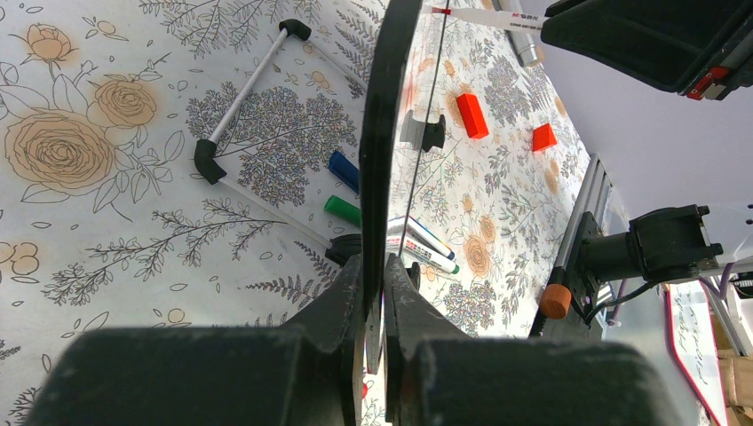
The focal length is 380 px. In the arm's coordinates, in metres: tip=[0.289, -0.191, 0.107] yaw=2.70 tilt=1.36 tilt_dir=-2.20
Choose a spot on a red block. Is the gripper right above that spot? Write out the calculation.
Red block: pixel (469, 106)
Where the gripper would land: (262, 303)
Gap right in the image ≈ 0.209 m
Gap up in the image ≈ 0.247 m
Image right, in the arm's axes = (cos(yaw), sin(yaw)) = (cos(2.70), sin(2.70)) = (-0.904, 0.427)
Image up, in the arm's axes = (-sin(yaw), cos(yaw)) = (-0.427, -0.904)
Move = gap right × image right + gap up × image up = 0.209 × (-0.904, 0.427) + 0.247 × (-0.427, -0.904) = (-0.294, -0.134) m
New position = tip + move = (0.289, -0.191) + (-0.294, -0.134) = (-0.005, -0.325) m
Length of the move = √((-0.294)² + (-0.134)²) = 0.323 m
Lined up (within 0.02 m)? 0.323 ≥ 0.02, so no
